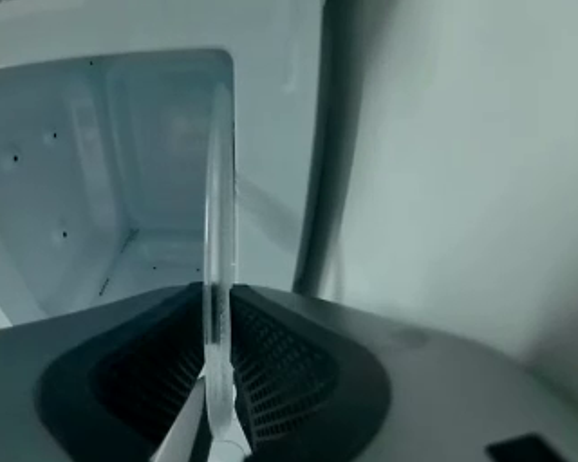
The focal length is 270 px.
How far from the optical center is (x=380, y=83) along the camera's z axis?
0.08 meters

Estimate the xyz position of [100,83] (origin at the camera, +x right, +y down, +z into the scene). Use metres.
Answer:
(-0.227, -0.174, 0.245)

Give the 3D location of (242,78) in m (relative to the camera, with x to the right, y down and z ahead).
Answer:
(-0.013, -0.049, 0.079)

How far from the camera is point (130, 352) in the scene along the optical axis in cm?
6.5

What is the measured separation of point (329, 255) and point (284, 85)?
89 millimetres

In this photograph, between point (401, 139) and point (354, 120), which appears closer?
point (401, 139)

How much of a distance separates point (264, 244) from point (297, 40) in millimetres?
84

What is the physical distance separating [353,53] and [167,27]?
72 millimetres

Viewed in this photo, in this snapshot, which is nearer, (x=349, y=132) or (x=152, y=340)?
(x=152, y=340)

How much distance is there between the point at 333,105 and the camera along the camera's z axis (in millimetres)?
117

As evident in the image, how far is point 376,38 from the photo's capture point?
0.08 m

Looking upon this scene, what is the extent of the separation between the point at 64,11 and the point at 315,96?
0.304 ft

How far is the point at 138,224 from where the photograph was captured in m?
0.39

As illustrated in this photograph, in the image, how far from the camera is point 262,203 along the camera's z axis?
4.32 inches

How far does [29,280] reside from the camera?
172 mm

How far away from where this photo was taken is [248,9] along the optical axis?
65 millimetres

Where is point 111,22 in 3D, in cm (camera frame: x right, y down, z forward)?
(-5.4, -6.4, 5.6)

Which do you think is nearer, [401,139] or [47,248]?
[401,139]

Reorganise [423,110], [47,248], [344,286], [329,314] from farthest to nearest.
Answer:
1. [47,248]
2. [344,286]
3. [329,314]
4. [423,110]

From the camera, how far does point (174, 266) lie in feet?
1.24

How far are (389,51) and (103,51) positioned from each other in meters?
0.09

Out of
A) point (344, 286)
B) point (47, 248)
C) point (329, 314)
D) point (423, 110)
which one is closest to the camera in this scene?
point (423, 110)

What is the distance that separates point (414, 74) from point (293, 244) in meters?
0.08
